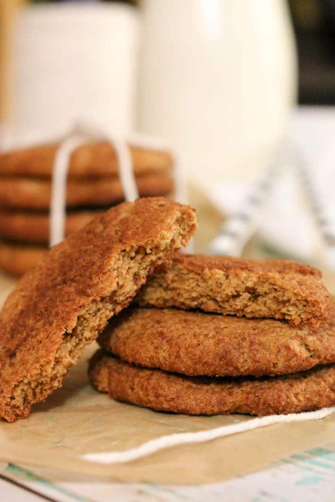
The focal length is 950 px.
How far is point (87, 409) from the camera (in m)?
0.328
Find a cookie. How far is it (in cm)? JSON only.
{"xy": [240, 288], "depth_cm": 32.4}
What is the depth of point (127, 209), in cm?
33.5
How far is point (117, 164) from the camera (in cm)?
47.5
